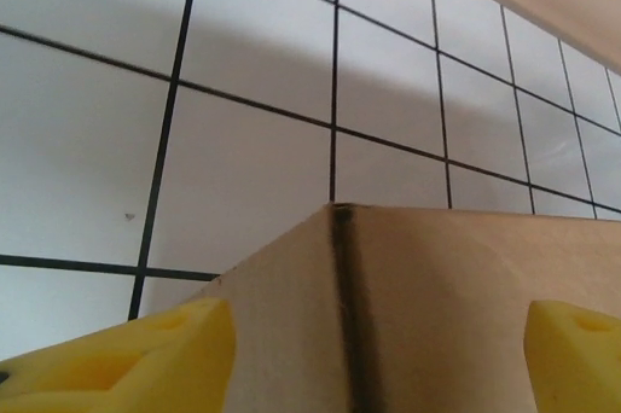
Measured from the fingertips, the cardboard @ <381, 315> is 0.004 metres away.
